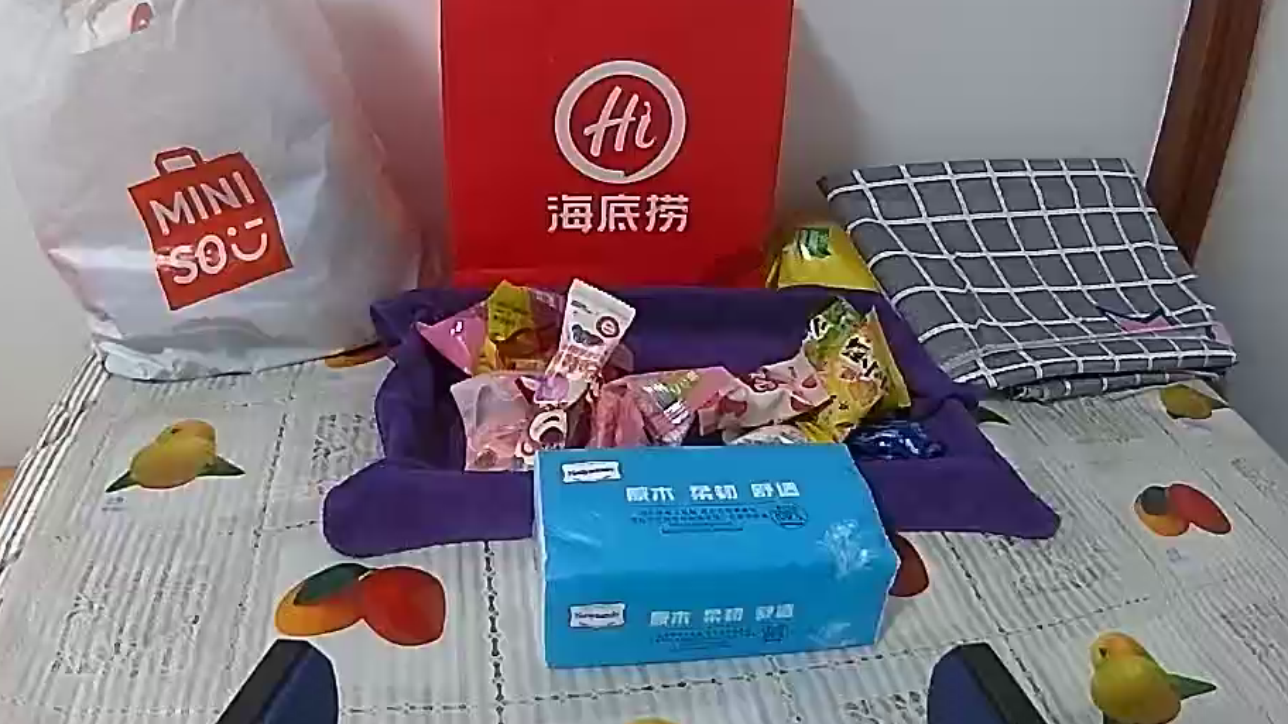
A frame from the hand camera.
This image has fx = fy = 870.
[request] Suppose the fingers open to 22 cm. Is the blue tissue pack too wide to slip between them? True or false?
[reply] false
[request] To get to the white plastic bag at (195, 157) in this view, which way must the red paper bag at (612, 75) slide, left or right?
[reply] left
[request] the move from the grey checked cloth at (1042, 278) to the blue tissue pack at (744, 546) in camera left/right, up/down, forward/back? I need it in centimeters. Count right and down and forward as positive.
[reply] [-28.9, 16.8, -28.8]
[request] The purple cloth at (415, 496) doesn't move. Which way, right or left, does the red paper bag at (612, 75) need to travel in the image to reach it?
[reply] left
[request] Relative to the photo, should the white plastic bag at (195, 157) be pushed down or up so it arrives at the purple cloth at (415, 496)?
[reply] down
